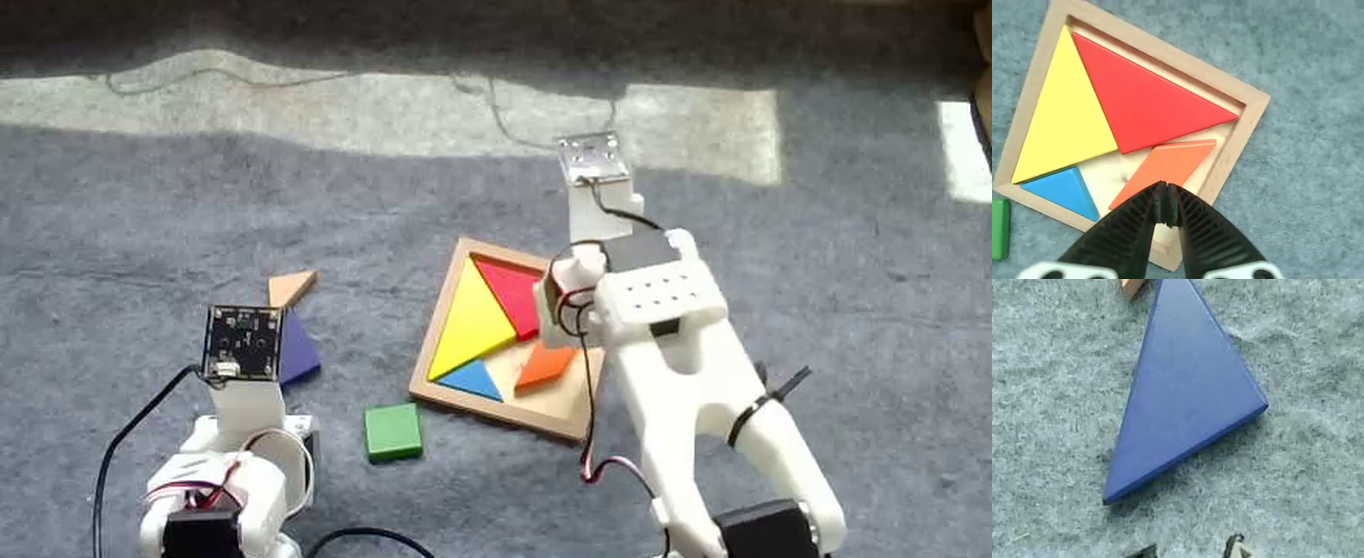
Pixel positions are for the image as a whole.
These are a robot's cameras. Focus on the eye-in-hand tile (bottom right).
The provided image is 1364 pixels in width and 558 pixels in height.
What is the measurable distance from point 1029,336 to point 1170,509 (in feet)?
0.20

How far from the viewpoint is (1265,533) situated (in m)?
0.14

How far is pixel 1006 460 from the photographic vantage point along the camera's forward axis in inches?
5.76

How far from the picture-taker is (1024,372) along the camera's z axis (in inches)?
5.99

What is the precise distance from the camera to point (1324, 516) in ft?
0.45

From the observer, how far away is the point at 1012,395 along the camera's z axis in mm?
151

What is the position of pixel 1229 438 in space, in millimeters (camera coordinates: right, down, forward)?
(13, 5, 144)

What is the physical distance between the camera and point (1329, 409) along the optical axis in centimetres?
14.3

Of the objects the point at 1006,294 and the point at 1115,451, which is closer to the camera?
the point at 1115,451

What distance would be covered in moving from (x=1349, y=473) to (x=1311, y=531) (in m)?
0.02

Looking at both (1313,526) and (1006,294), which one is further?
(1006,294)

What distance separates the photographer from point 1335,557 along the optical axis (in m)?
0.13

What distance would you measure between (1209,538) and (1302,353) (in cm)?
5.3

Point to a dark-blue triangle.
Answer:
(1182, 381)

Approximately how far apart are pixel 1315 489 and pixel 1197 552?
0.03 metres

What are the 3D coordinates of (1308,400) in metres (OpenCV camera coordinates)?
(0.033, -0.005, 0.144)

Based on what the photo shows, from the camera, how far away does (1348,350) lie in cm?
14.6
